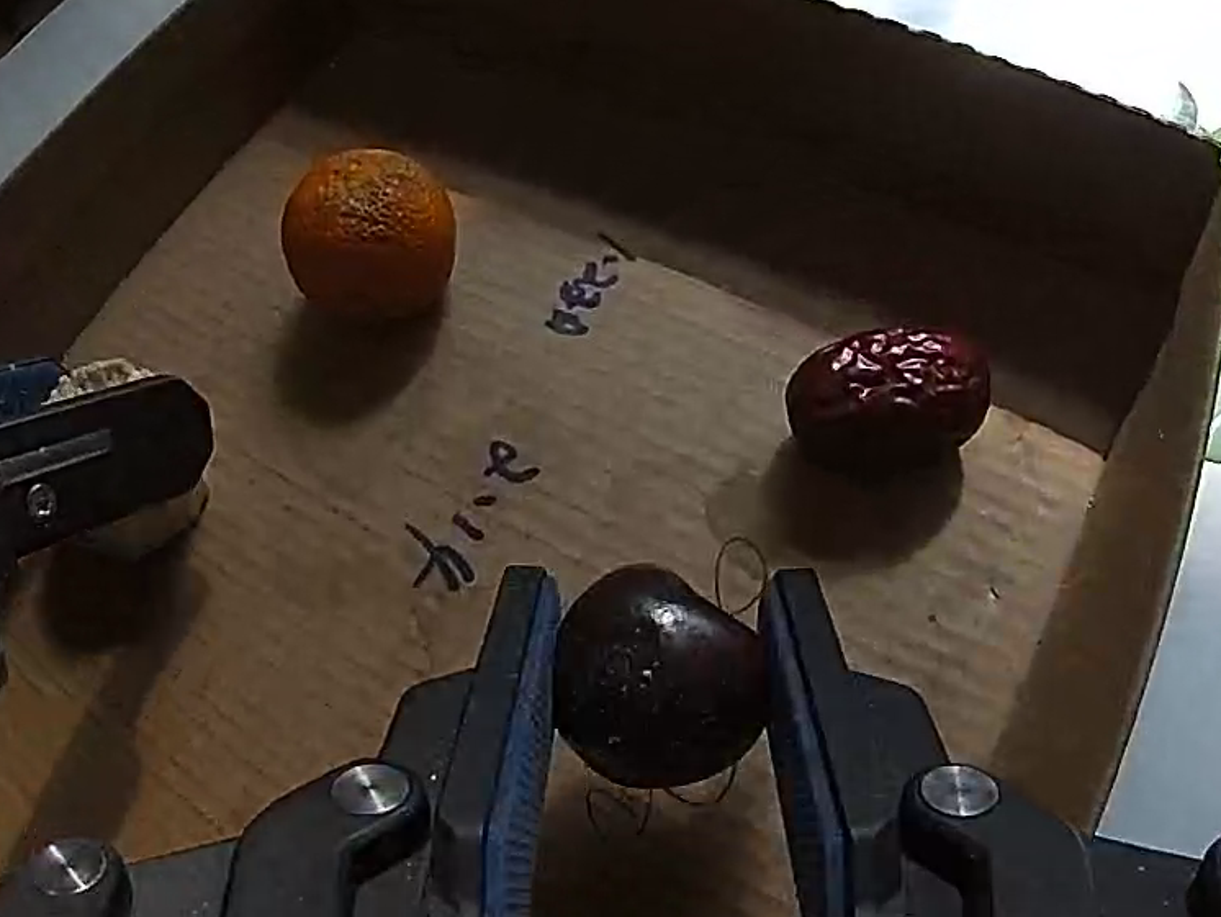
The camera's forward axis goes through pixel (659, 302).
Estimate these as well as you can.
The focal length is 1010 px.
### Relative to the camera, what is the 3D location of the wrinkled red date? Give three values in centimeters along the axes x right, y down, z forward.
(3.5, 0.9, 14.3)

### x, y, z in centimeters of the dark plum relative to the camera (x right, y down, z forward)?
(0.1, 3.6, 10.3)

